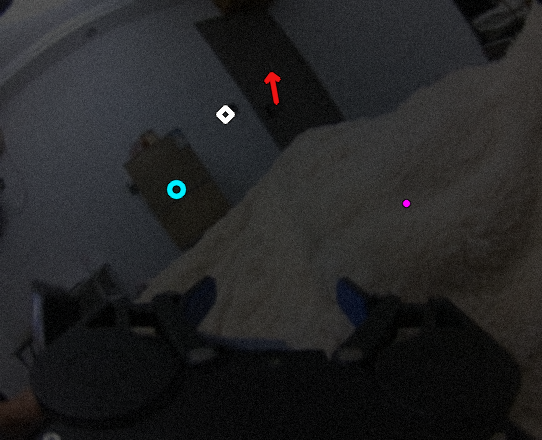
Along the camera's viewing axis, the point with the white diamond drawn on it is 5.7 ft out.
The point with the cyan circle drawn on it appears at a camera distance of 4.0 ft.
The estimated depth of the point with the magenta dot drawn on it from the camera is 0.4 ft.
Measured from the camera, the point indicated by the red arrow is 6.1 ft away.
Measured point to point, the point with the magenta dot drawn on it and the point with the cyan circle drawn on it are 4.1 ft apart.
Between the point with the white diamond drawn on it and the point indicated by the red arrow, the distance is 1.8 ft.
